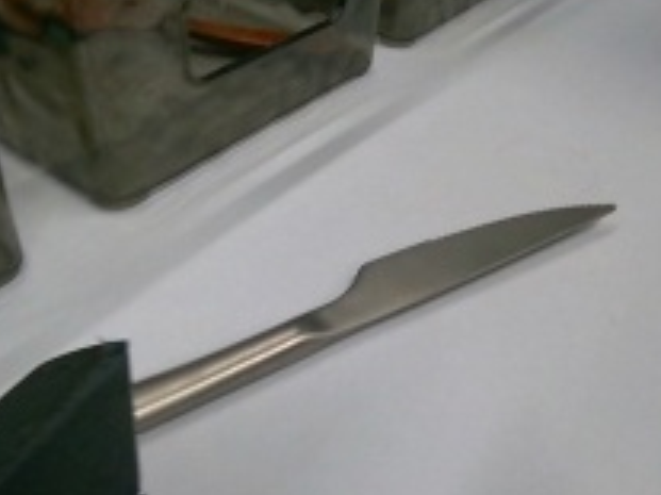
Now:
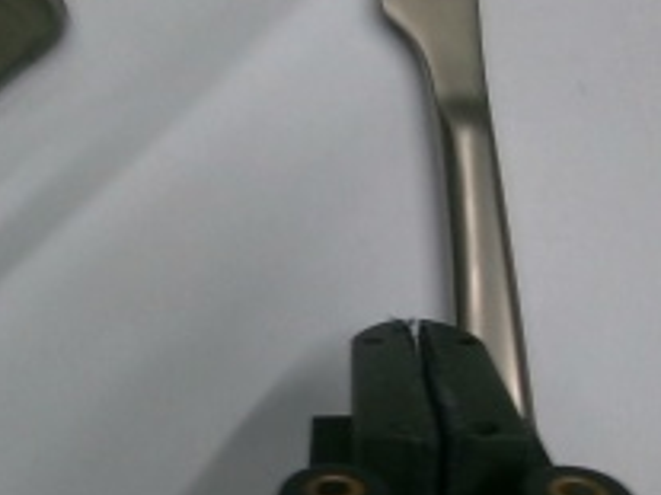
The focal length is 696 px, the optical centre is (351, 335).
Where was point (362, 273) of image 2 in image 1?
[216, 437]
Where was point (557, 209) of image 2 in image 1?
[369, 395]
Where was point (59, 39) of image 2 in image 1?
[15, 275]
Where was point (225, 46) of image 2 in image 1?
[135, 284]
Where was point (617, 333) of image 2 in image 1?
[409, 482]
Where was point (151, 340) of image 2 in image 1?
hidden
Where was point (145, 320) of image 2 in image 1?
hidden
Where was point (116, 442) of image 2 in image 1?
out of view
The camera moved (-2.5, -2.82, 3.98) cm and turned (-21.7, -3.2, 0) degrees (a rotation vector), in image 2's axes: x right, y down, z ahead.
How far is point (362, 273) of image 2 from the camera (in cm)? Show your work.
In image 1: (216, 437)
Lens distortion: small
Corrected for the turn = (216, 437) rotated by (21.7, 3.2, 0) degrees = (254, 170)
Parallax in x = 254 - 362 = -108 px
Pixels from centre = 254 - 351 = -97 px
Depth = (focal length * move right - pixels from centre * move ahead) / parallax = (696 * (-2.5) - (-97) * 3.98) / (-108) = (-1740 - (-386.06)) / (-108) = -1353.94 / (-108) = 12.5 cm
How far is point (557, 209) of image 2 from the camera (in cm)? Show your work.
In image 1: (369, 395)
Lens distortion: small
Corrected for the turn = (369, 395) rotated by (21.7, 3.2, 0) degrees = (410, 125)
Parallax in x = 410 - 557 = -147 px
Pixels from centre = 410 - 351 = 59 px
Depth = (focal length * move right - pixels from centre * move ahead) / parallax = (696 * (-2.5) - 59 * 3.98) / (-147) = (-1740 - 234.82) / (-147) = -1974.82 / (-147) = 13.4 cm
